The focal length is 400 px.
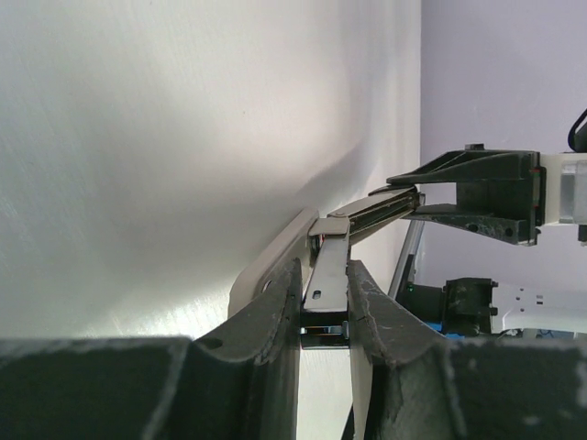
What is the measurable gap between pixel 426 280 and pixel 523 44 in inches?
22.35

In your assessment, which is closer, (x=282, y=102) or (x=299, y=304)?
(x=299, y=304)

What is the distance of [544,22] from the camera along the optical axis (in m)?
0.638

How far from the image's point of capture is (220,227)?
180 mm

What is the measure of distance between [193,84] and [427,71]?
2.304 ft

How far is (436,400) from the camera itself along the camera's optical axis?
0.037 m

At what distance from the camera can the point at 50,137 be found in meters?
0.108

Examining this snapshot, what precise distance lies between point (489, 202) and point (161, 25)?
1.010 ft

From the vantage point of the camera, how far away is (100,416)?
0.031m

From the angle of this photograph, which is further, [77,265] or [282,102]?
[282,102]

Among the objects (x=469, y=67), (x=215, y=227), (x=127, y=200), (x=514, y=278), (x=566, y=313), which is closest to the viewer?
(x=127, y=200)

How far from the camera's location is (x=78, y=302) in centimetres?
11.8

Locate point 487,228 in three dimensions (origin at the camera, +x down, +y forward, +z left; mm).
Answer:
(7, 326, -167)

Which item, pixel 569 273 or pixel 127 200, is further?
pixel 569 273

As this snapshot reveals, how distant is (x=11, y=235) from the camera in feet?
0.332

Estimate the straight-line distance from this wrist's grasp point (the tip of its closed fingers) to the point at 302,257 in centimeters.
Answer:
5.1

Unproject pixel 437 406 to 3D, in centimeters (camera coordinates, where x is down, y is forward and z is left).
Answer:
(1.8, 3.7, -1.4)

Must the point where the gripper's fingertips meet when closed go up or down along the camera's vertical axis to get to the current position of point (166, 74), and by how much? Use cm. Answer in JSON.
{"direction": "up", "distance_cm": 6.9}

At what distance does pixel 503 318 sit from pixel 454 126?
40.2 cm

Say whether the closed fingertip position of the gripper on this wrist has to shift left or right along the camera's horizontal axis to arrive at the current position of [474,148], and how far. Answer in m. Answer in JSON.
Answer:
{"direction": "right", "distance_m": 0.166}

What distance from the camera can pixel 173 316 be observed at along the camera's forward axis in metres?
0.156

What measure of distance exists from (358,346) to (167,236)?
3.51 inches

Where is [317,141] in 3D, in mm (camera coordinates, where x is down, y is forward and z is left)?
(-54, 276, -17)

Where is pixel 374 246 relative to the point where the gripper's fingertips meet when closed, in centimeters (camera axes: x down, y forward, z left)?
(1.2, 31.5, -8.5)

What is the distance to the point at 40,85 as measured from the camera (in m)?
0.105

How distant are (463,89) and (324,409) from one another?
0.651m

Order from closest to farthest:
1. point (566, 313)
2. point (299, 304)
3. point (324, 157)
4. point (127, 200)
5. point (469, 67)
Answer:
point (299, 304)
point (127, 200)
point (324, 157)
point (566, 313)
point (469, 67)
